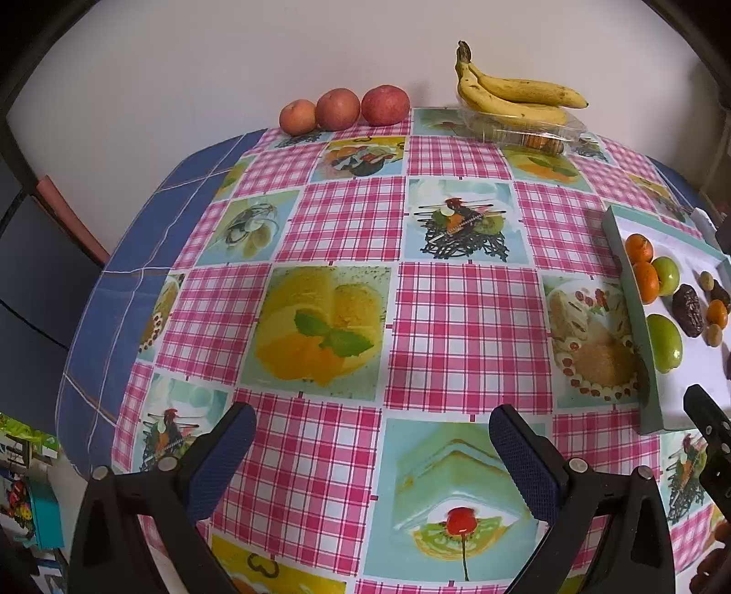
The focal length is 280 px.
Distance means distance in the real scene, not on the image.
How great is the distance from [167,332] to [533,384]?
0.342 m

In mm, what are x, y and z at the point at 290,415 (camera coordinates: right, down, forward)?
(-57, 67, 188)

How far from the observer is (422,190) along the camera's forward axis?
0.885ft

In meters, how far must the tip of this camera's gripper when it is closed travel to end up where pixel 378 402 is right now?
0.056

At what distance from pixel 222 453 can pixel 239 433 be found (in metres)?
0.013

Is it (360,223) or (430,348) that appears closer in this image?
(430,348)

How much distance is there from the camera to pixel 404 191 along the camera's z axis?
0.273 m

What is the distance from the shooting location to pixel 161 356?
23.2cm

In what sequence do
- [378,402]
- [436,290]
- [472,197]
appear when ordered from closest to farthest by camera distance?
[378,402], [436,290], [472,197]

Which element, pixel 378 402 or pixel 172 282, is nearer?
pixel 378 402

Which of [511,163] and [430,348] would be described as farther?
[511,163]

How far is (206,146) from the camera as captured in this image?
1.613ft

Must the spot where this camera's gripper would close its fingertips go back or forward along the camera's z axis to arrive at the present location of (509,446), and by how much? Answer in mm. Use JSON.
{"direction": "back", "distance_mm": 47}

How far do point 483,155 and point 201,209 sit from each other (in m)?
0.402

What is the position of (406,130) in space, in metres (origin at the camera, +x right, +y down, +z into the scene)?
(0.056, -0.286, 0.350)

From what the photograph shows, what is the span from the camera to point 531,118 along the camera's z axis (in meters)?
0.241

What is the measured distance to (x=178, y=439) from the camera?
0.615 feet

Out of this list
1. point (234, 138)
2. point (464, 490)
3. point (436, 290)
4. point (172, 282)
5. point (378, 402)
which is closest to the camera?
point (464, 490)

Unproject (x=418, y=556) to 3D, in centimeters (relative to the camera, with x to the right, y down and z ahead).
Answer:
(3.0, 14.7, 12.8)

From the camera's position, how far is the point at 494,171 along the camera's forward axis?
0.869ft

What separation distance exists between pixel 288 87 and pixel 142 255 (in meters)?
0.400

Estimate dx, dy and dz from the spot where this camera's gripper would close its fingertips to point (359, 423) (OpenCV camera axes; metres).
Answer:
(-0.006, 0.033, 0.047)

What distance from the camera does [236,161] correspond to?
0.401 meters

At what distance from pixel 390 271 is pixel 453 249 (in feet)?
0.196

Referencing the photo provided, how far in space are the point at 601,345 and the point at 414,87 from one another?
0.480 metres

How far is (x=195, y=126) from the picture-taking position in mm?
439

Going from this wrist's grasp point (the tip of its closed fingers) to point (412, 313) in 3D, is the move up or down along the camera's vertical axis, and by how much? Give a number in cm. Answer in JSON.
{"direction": "up", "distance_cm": 4.0}
